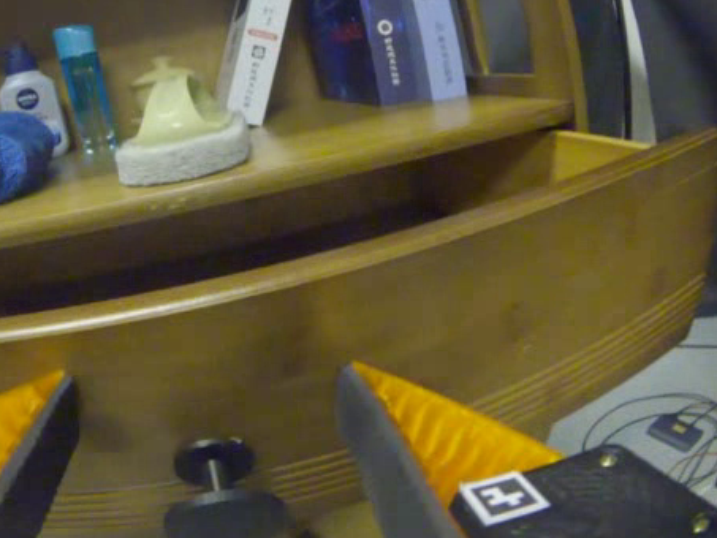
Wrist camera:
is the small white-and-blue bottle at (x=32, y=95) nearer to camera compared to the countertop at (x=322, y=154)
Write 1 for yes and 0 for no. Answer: 0
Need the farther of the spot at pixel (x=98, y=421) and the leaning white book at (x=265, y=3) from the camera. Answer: The leaning white book at (x=265, y=3)
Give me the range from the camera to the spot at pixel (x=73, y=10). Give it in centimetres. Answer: Around 44 centimetres
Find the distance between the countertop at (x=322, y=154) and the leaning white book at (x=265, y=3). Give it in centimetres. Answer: Around 21 centimetres
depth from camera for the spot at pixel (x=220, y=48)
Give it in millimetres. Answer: Around 523 millimetres
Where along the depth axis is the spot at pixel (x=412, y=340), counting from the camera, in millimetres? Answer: Around 171 millimetres
